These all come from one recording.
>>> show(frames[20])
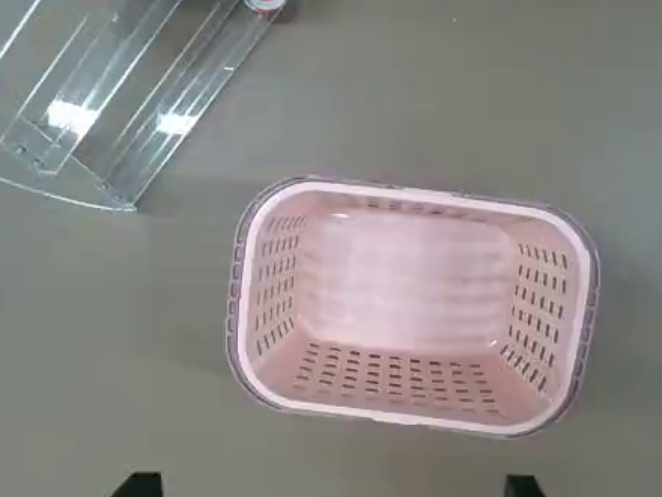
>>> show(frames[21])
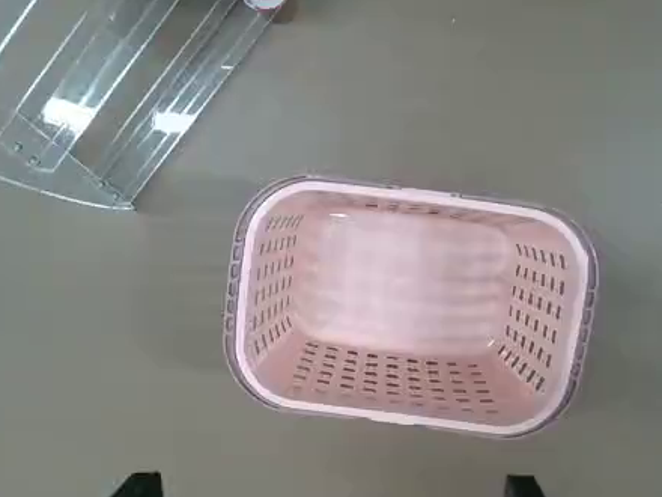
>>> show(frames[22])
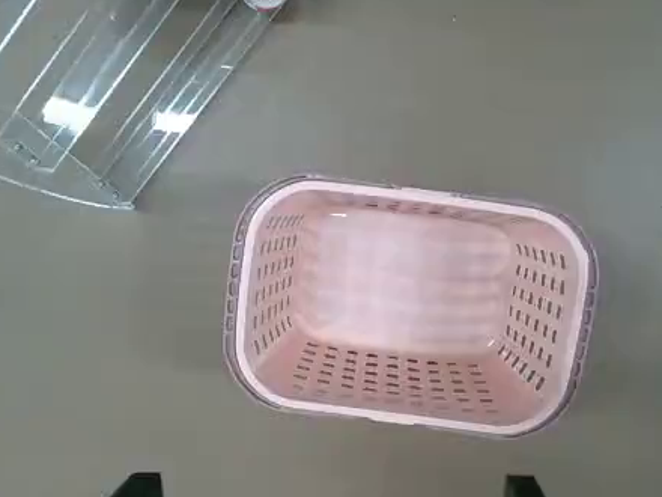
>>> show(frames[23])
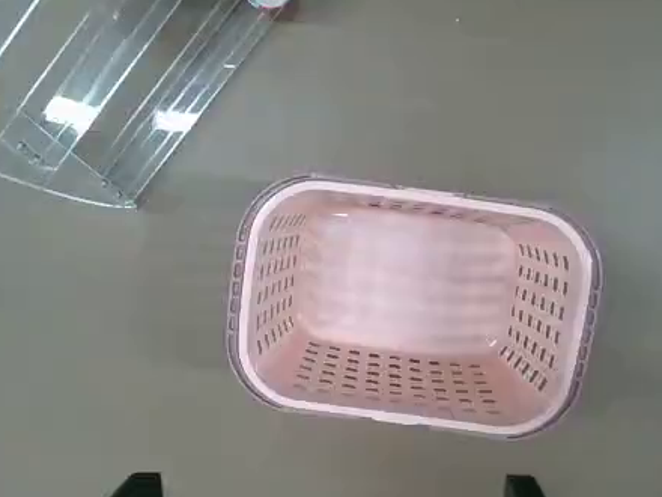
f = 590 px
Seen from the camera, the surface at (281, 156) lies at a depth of 0.65 m.
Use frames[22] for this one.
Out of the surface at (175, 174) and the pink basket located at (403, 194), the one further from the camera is the surface at (175, 174).
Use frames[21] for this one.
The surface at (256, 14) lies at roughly 0.63 m from the camera.
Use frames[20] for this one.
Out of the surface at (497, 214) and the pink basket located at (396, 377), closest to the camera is the surface at (497, 214).
